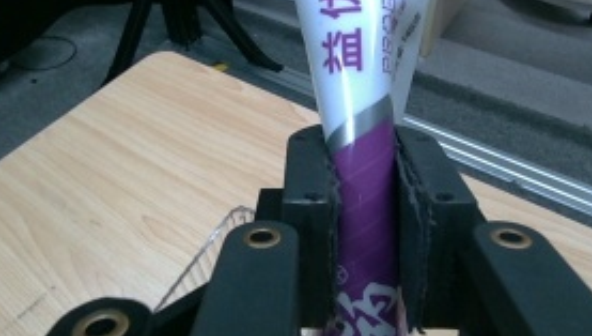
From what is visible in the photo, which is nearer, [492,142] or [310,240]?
[310,240]

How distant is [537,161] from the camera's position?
1.19 m

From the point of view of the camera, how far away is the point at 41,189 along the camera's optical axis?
1.383 ft

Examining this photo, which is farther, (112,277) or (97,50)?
(97,50)

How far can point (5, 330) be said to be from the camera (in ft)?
1.12

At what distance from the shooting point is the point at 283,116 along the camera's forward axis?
18.51 inches

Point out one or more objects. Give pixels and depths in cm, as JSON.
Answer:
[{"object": "tube", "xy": [368, 39], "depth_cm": 8.6}]

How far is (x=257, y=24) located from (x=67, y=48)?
0.65 metres

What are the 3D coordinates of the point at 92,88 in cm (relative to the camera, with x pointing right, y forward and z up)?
(-62.9, 145.7, 24.7)

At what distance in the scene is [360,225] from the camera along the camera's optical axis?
3.48 inches

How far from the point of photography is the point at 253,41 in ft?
4.78

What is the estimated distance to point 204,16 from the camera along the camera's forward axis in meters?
1.61

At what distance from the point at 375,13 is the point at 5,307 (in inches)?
14.61

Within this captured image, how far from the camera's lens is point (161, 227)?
390 mm

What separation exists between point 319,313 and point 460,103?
4.451 ft

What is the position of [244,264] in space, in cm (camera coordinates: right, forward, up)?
(-0.7, 6.5, -1.3)

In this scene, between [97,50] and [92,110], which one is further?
[97,50]
